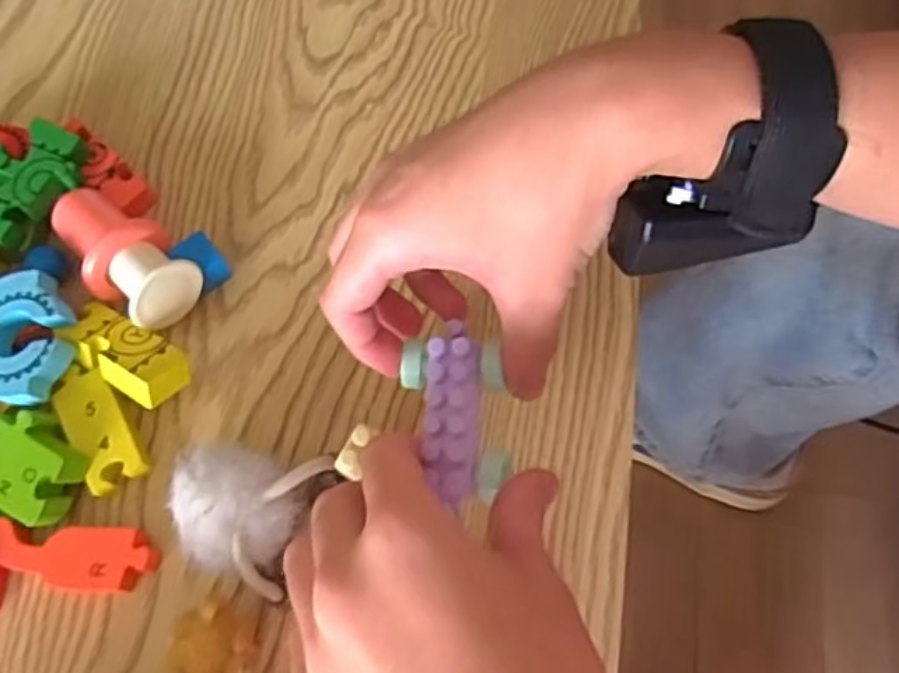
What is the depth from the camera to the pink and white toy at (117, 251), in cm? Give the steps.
Edges: (61, 195), (184, 318)
Actual size across the line of sight ≈ 8.1 cm
Size in the image = √((184 - 61)² + (318 - 195)²) = 174 px
Focal length ≈ 830 px
Distance from the camera = focal length × actual size / size in the image = 830 × 8.1 / 174 = 38.6 cm
